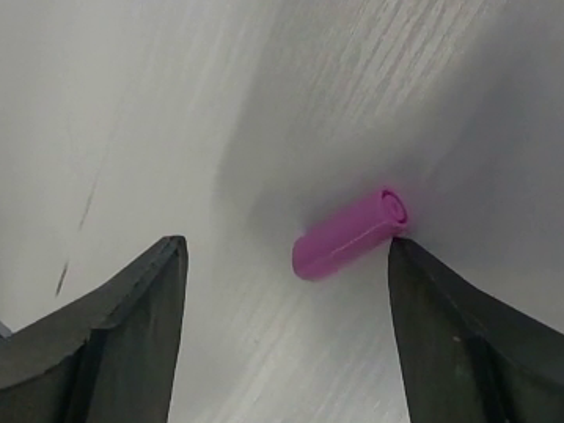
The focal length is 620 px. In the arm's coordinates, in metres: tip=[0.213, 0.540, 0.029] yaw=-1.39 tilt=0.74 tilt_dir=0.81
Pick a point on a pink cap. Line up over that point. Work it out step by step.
Pink cap: at (373, 220)
Spot straight below the gripper: (305, 239)
Gap right in the image ≈ 0.018 m
Gap up in the image ≈ 0.008 m
Image right, in the arm's axes = (cos(yaw), sin(yaw)) = (cos(-1.39), sin(-1.39)) = (0.180, -0.984)
Image up, in the arm's axes = (-sin(yaw), cos(yaw)) = (0.984, 0.180)
Move = gap right × image right + gap up × image up = 0.018 × (0.180, -0.984) + 0.008 × (0.984, 0.180) = (0.011, -0.016) m
Goal = tip + move = (0.213, 0.540) + (0.011, -0.016) = (0.224, 0.524) m
Length of the move = √(0.011² + (-0.016)²) = 0.019 m
Lined up before the move (within 0.02 m)? 0.019 < 0.02, so yes
